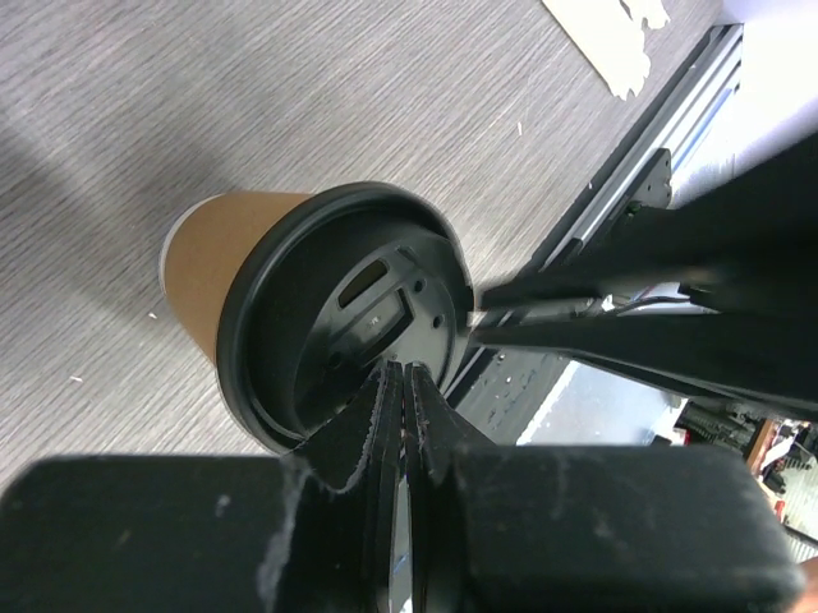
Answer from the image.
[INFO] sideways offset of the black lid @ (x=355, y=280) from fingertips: left by 1 cm
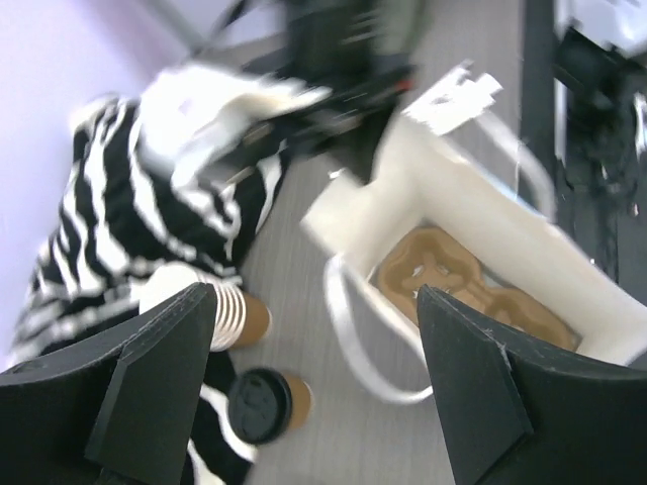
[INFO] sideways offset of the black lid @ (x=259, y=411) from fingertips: left by 7 cm
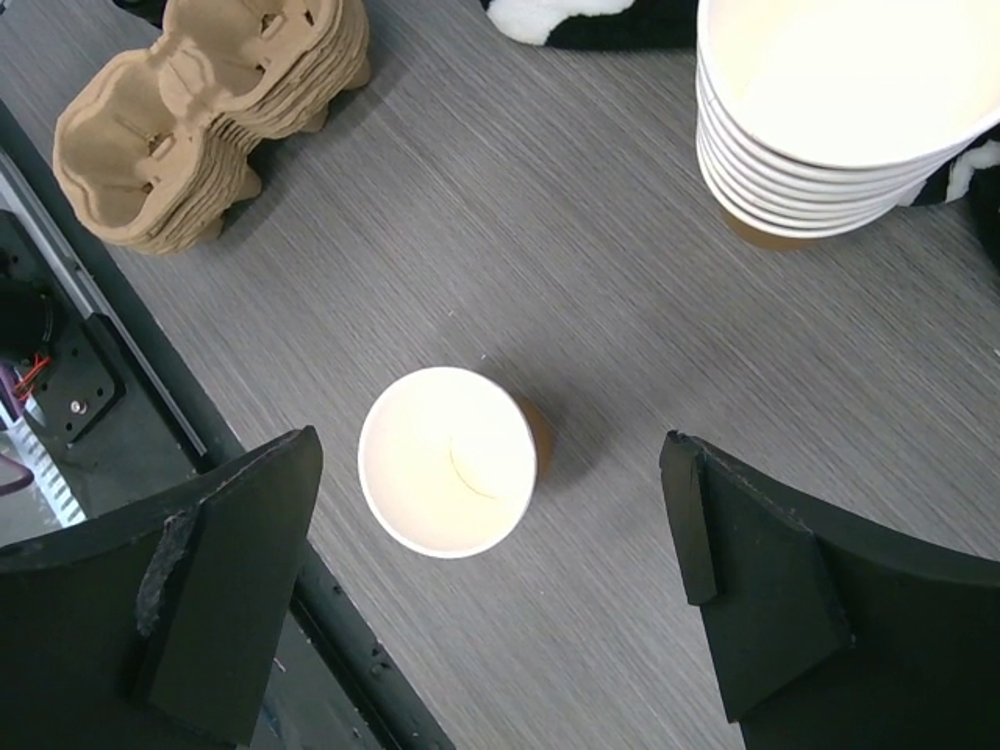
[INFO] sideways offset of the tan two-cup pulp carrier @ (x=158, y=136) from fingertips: left by 23 cm
